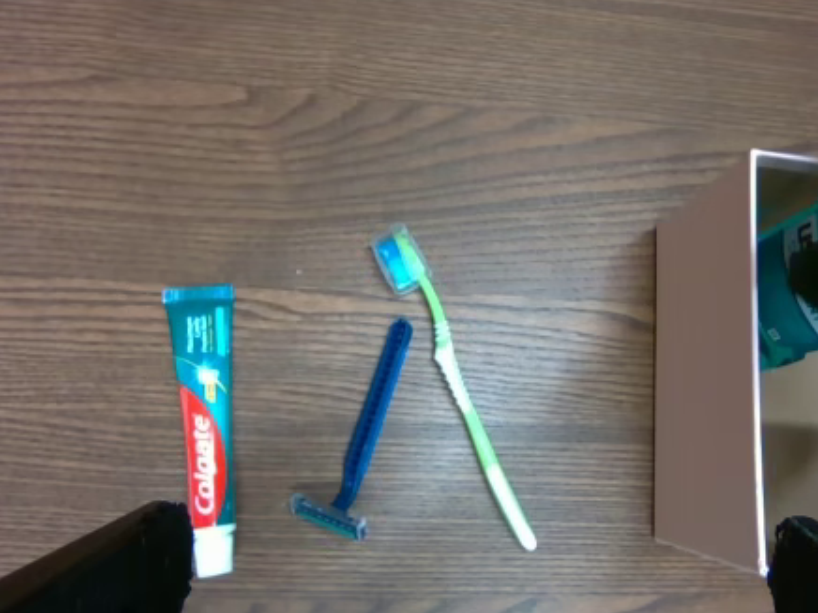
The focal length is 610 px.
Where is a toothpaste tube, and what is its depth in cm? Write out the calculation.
Pixel: (199, 308)
Edges: (198, 287), (201, 576)
Size in pixels = sqrt((201 - 198)^2 + (576 - 287)^2) = 289 px
Actual size: about 14.4 cm
Distance from the camera = focal length * actual size / size in pixels = 610 * 14.4 / 289 = 30.4 cm
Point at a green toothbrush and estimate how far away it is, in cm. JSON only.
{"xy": [398, 255], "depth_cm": 33.6}
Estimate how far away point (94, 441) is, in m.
0.305
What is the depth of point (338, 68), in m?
0.367
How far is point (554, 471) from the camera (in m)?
0.337
